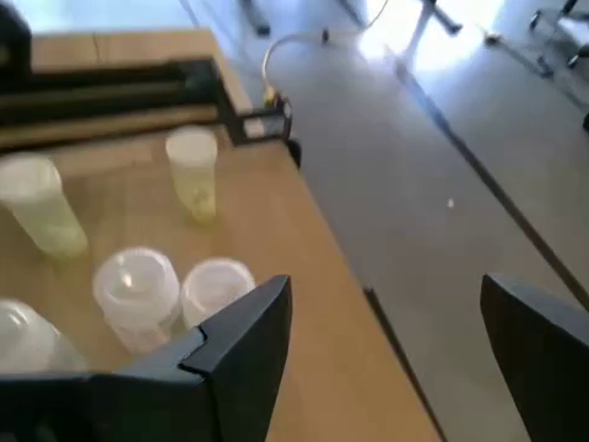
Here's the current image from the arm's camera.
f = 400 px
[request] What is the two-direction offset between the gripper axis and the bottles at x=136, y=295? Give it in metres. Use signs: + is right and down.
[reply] (-0.102, 0.032)
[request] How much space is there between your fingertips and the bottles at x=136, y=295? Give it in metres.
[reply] 0.118
